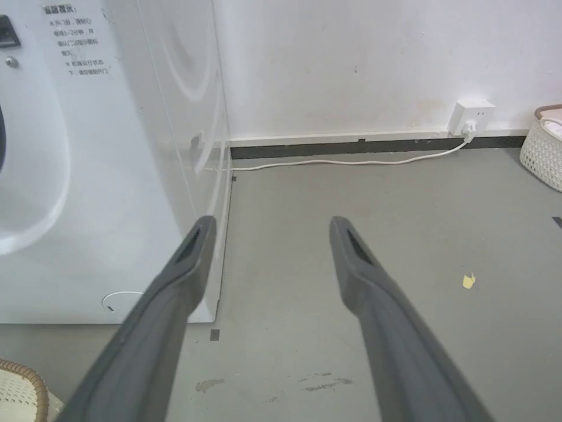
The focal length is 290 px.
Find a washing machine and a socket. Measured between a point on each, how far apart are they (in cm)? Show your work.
Washing machine: at (61, 167), depth: about 28.4 cm
Socket: at (475, 110), depth: about 76.7 cm
Offset across the image: about 81.2 cm
Depth offset = 76.7 - 28.4 = 48.3 cm
Total distance = sqrt(offset across the image^2 + depth offset^2) = sqrt(81.2^2 + 48.3^2) = 94.5 cm
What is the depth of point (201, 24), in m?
0.487
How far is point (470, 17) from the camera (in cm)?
63.4
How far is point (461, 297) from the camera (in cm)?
54.0
